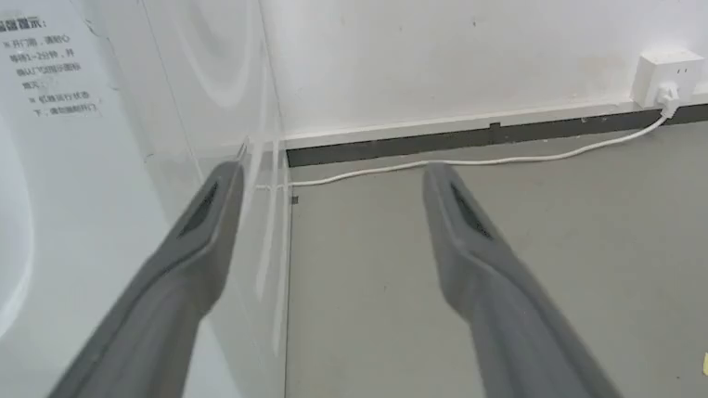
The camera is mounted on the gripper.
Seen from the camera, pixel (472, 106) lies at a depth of 82 centimeters.
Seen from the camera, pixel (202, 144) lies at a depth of 30 centimeters.
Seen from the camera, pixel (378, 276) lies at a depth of 68 centimeters.
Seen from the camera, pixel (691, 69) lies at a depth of 79 centimeters.
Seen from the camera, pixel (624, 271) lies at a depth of 65 centimeters.
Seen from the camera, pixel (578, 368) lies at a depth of 7 centimeters.
